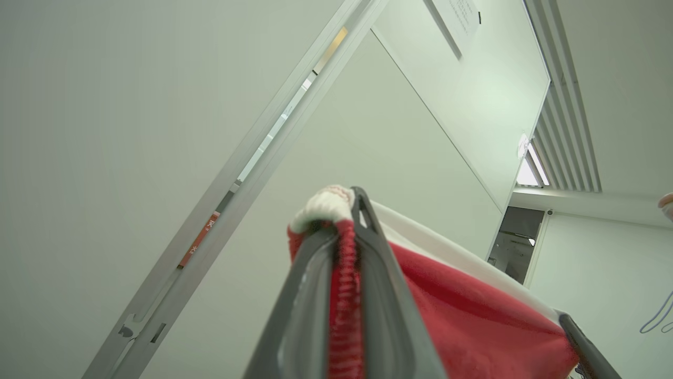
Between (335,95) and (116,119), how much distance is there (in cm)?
39.1

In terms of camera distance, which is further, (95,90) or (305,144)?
(305,144)

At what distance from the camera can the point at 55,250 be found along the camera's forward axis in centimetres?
34.0

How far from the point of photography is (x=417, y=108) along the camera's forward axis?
0.703 meters

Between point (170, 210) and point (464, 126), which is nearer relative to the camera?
point (170, 210)

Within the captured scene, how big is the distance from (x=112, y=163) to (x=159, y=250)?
150 millimetres

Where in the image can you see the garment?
(462, 310)

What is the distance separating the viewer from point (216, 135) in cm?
44.2

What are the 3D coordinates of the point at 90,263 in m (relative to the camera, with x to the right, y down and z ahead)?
(-0.362, 0.121, 0.362)

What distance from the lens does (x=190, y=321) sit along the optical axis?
441mm

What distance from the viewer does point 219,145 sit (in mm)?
446

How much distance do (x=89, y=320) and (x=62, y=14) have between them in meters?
0.438

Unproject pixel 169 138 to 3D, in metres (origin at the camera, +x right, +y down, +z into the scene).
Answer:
(-0.266, -0.069, 0.405)

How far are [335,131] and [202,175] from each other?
281 millimetres

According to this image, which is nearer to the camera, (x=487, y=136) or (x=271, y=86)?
(x=271, y=86)

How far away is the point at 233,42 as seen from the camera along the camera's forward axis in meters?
0.447

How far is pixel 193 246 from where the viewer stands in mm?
437

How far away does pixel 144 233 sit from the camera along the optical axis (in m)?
0.397
